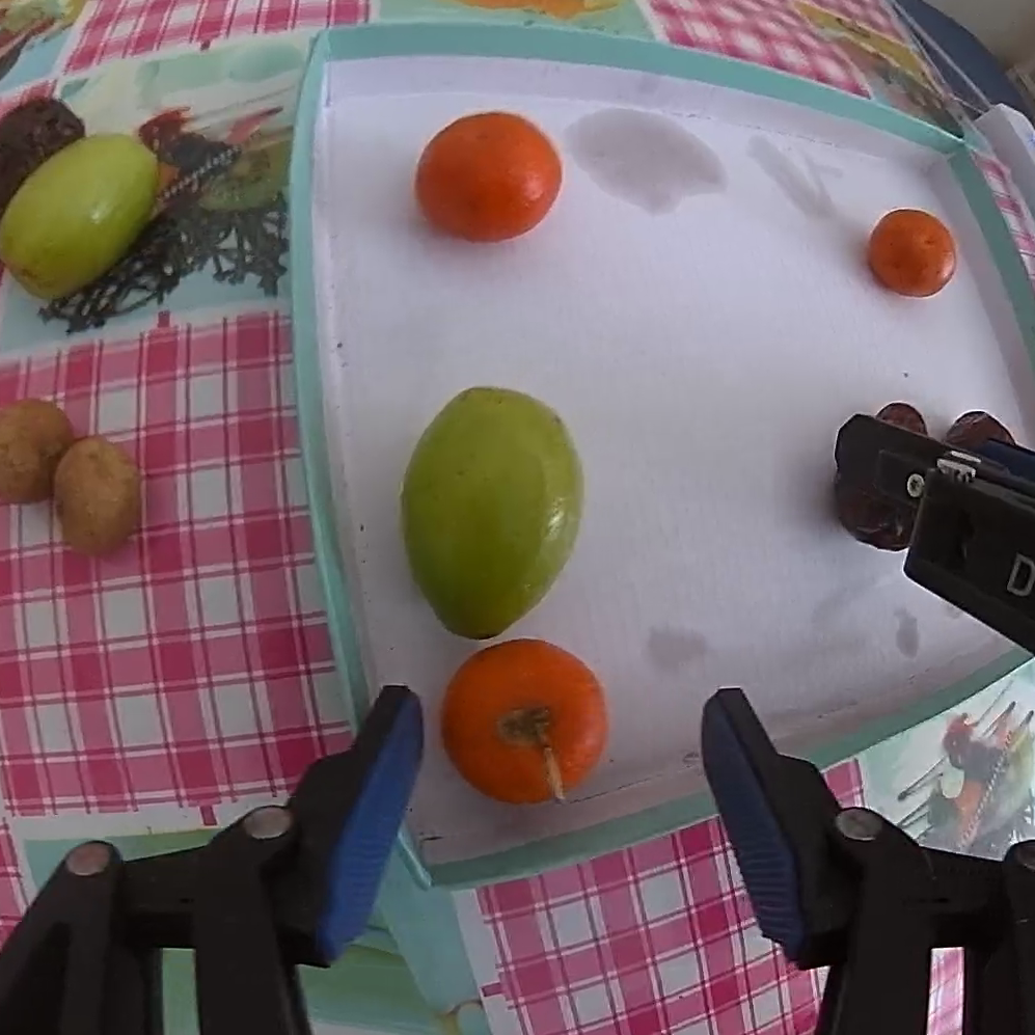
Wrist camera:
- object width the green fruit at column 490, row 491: 3.6 centimeters
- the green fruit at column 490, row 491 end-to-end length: 5.2 centimeters
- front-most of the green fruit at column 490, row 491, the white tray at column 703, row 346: the green fruit
